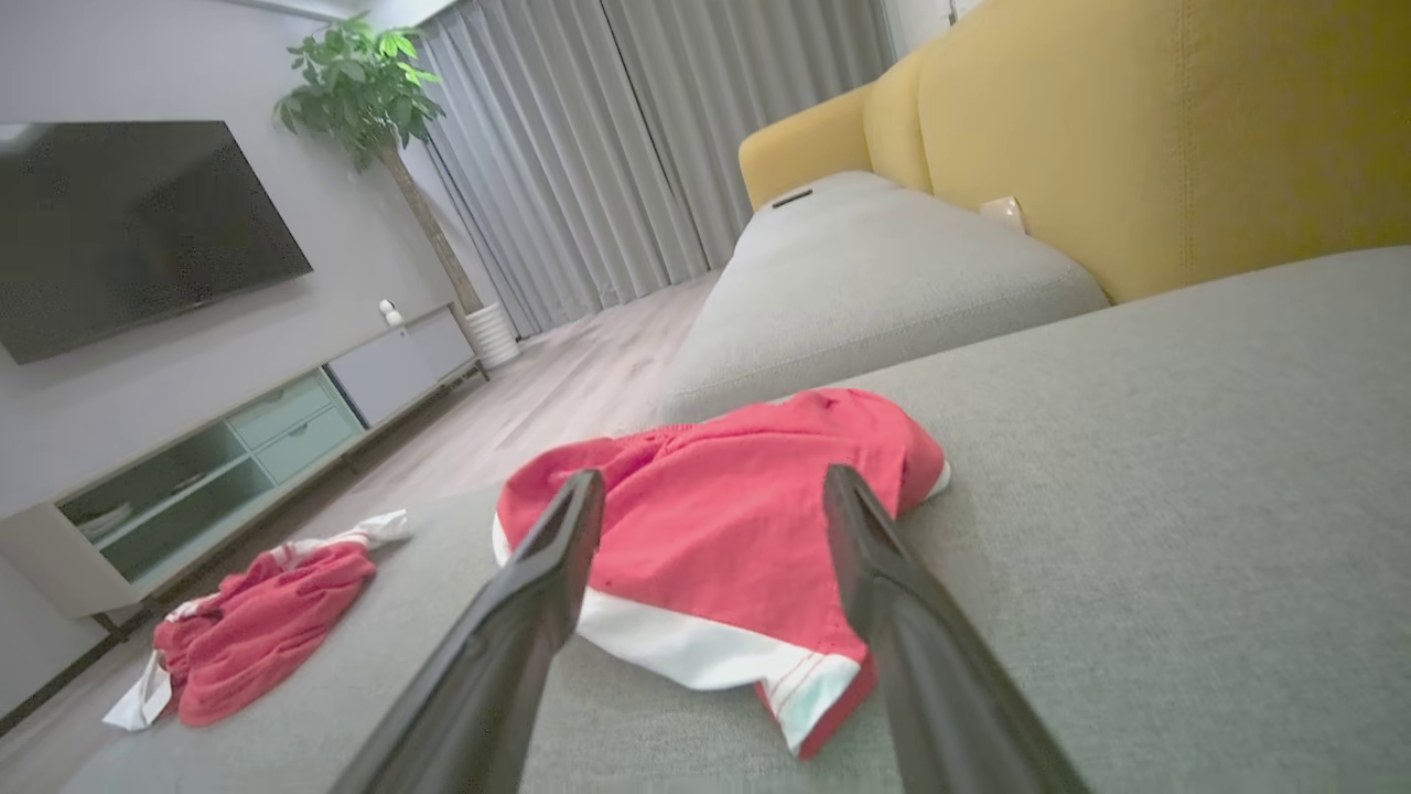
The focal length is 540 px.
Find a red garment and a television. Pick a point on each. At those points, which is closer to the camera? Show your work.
Red garment: at (233, 643), depth: about 36.6 cm
Television: at (144, 233), depth: about 193.9 cm
Comparison: 36.6 < 193.9
Closer to the camera: red garment
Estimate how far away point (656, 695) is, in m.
0.230
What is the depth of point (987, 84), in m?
0.856
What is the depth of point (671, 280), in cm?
396.0
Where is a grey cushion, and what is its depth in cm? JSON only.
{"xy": [874, 277], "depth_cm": 73.7}
